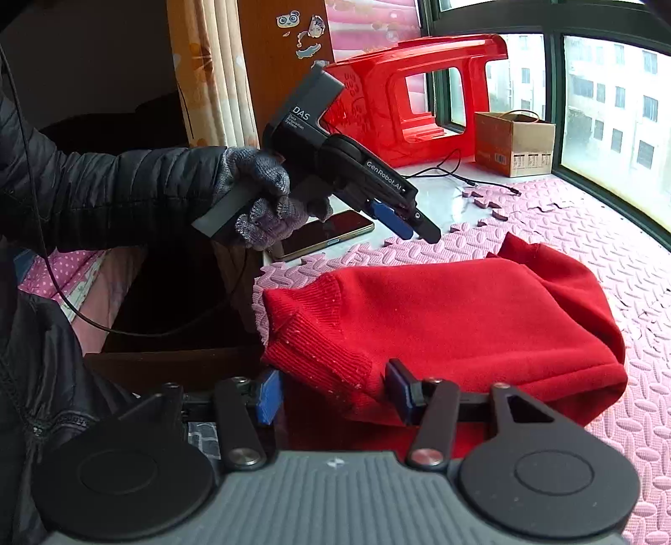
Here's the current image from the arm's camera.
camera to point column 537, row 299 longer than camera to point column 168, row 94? no
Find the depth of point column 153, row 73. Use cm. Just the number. 113.6
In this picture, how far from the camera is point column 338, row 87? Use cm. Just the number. 23.5
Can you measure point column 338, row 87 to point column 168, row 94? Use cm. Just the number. 153.2
